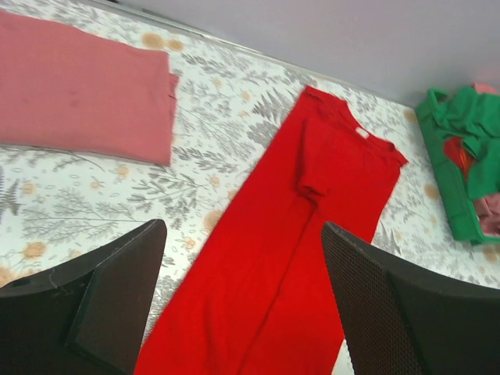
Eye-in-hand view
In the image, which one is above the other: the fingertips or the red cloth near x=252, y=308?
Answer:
the fingertips
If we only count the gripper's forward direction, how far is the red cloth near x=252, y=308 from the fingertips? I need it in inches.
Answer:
2.5 in
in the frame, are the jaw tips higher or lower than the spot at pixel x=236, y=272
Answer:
higher
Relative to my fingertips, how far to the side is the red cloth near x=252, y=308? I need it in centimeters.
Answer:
right: 1.3 cm
